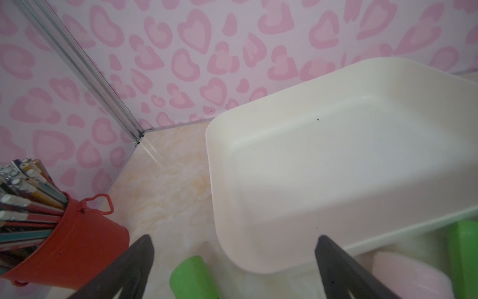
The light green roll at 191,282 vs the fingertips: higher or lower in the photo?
The light green roll at 191,282 is lower in the photo.
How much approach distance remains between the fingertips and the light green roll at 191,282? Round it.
4 centimetres ahead.
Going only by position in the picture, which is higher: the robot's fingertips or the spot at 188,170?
The spot at 188,170 is higher in the picture.
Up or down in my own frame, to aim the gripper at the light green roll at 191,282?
The gripper should go down.
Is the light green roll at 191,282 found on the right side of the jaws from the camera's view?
no
